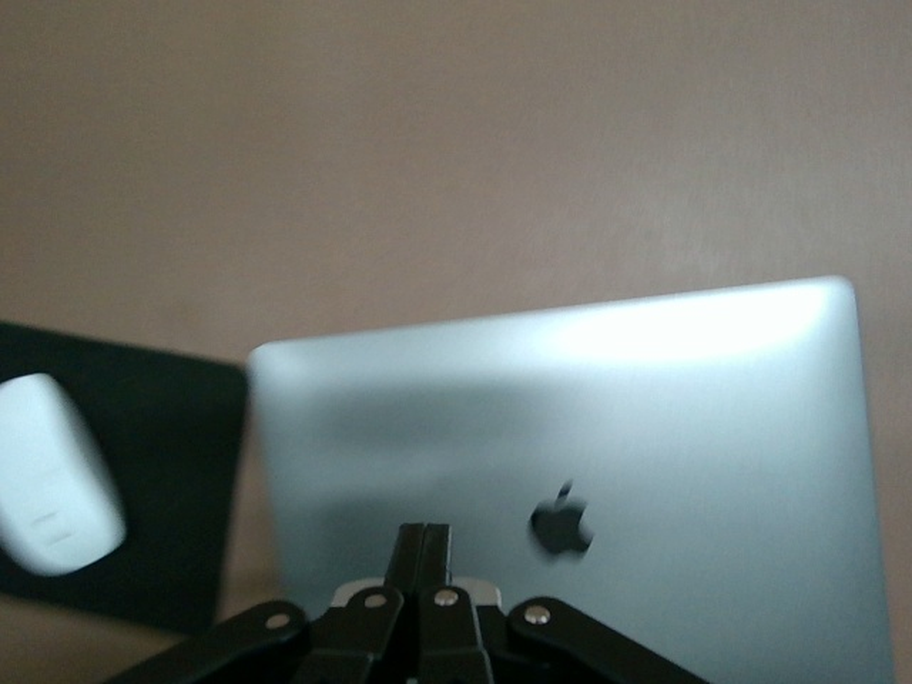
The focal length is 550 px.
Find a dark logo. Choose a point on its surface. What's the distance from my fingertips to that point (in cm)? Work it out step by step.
Where the fingertips would meet: at (425, 556), depth: about 16.4 cm
Dark logo: at (563, 520), depth: about 28.0 cm
Ahead = object depth - fingertip depth = 28.0 - 16.4 = 11.6 cm
Right of the fingertips: about 6.3 cm
Down from the fingertips: about 2.6 cm
Straight-line distance = sqrt(ahead^2 + right^2 + down^2) = sqrt(11.6^2 + 6.3^2 + 2.6^2) = 13.5 cm
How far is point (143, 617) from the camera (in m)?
0.316
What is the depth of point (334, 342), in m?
0.291
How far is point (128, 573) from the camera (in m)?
0.315
